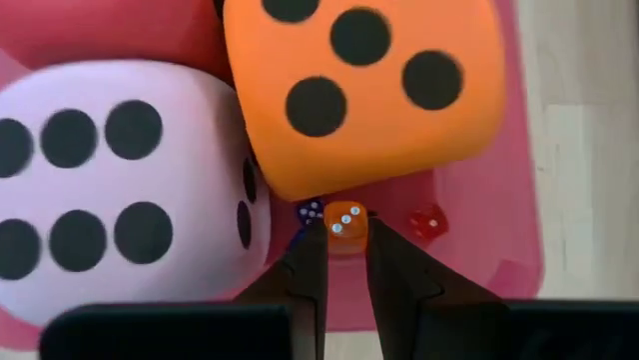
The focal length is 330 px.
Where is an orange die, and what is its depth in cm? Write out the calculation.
Location: (369, 76)
Opposite edges: (241, 100), (503, 100)
Size in pixels = 503 - 241 = 262 px
True size ~ 7.4 cm
Depth = focal length * true size / size in pixels = 330 * 7.4 / 262 = 9.3 cm
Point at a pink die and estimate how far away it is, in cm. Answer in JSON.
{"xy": [136, 213], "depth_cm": 9.0}
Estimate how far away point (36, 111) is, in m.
0.09
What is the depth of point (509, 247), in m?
0.16
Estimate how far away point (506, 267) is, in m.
0.16
